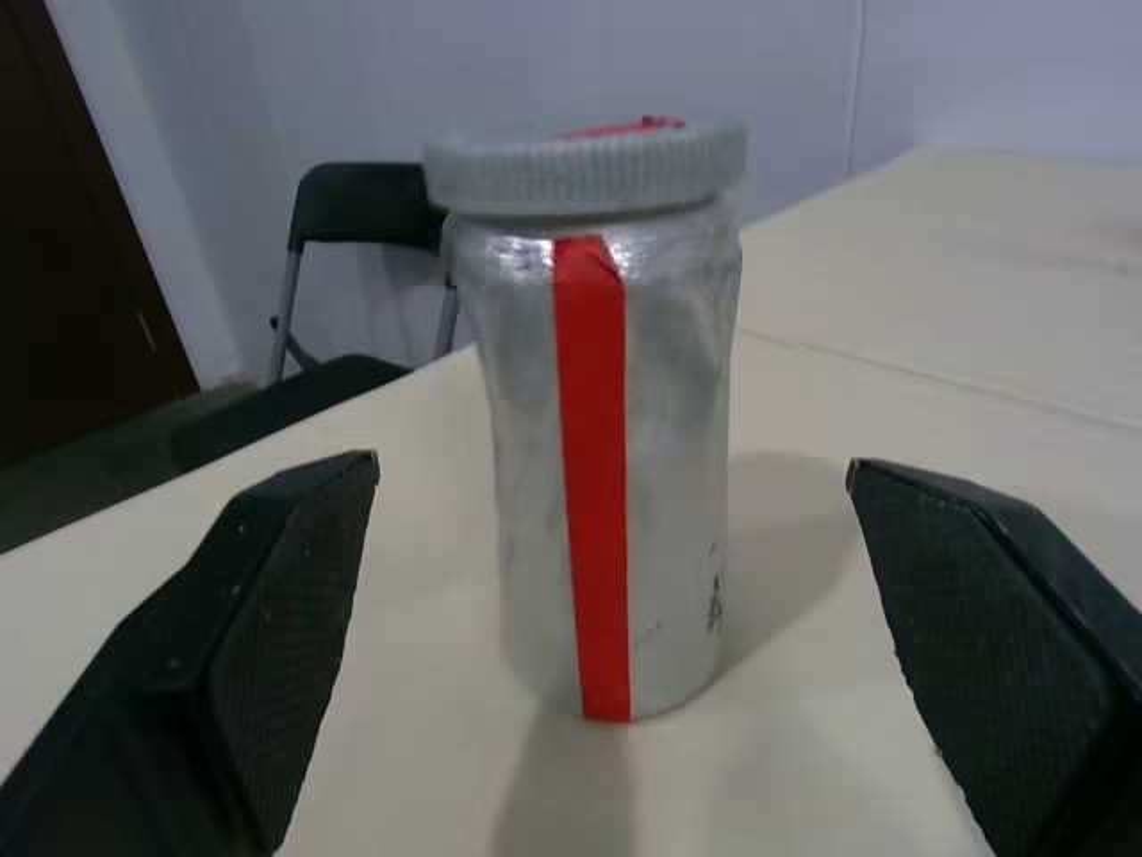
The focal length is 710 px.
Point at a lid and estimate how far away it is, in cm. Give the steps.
Pixel: (655, 161)
Edges: (583, 131), (591, 212)
Size in pixels = √((591 − 583)² + (212 − 131)²) = 81 px
Physical size ≈ 1.2 cm
Distance from the camera = focal length × physical size / size in pixels = 710 × 1.2 / 81 = 10.5 cm
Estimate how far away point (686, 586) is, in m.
0.140
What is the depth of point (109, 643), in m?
0.060
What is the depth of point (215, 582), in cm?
6.4
